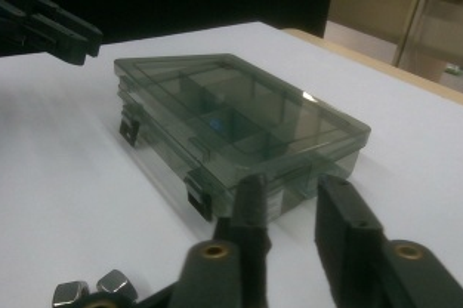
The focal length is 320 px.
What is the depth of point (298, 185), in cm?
22.9
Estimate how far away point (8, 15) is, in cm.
23.6
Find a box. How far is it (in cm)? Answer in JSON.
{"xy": [227, 122], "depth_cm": 28.3}
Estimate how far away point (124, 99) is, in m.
0.292
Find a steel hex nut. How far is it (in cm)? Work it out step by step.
Location: (114, 283)
Opposite edges: (101, 278), (134, 287)
Apparent size = √((134 − 101)² + (287 − 278)²) = 34 px
True size ≈ 1.7 cm
Distance = focal length × true size / apparent size = 320 × 1.7 / 34 = 16.0 cm
